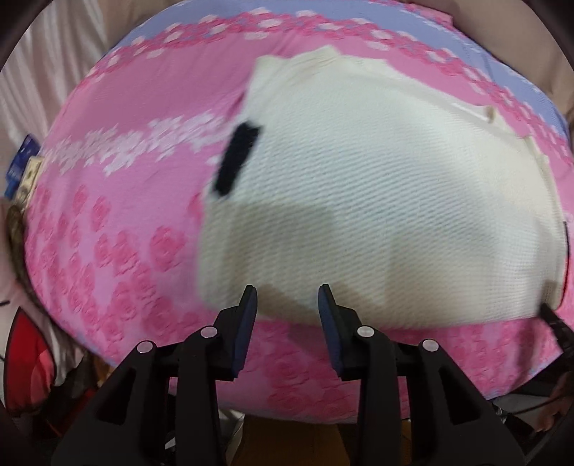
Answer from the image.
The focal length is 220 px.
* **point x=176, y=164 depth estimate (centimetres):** 18
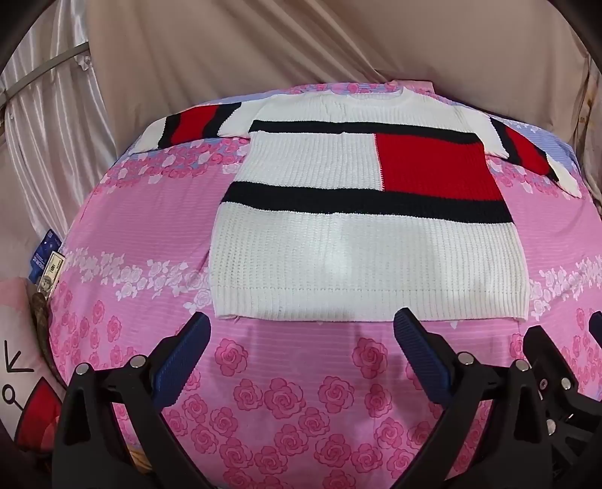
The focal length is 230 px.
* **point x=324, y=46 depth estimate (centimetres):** 49
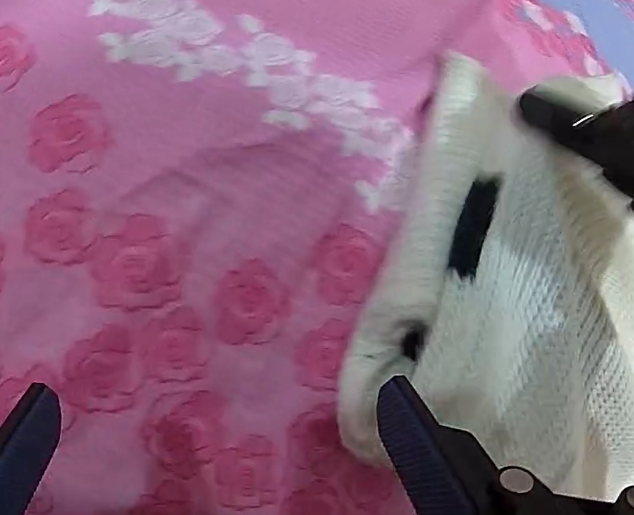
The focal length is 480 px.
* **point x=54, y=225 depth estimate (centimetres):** 17
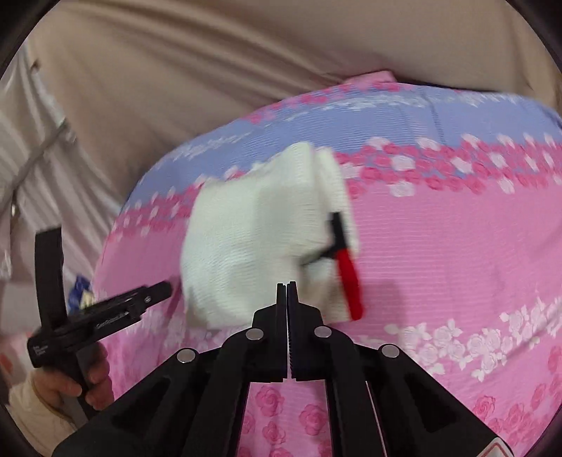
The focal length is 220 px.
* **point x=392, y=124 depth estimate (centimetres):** 34
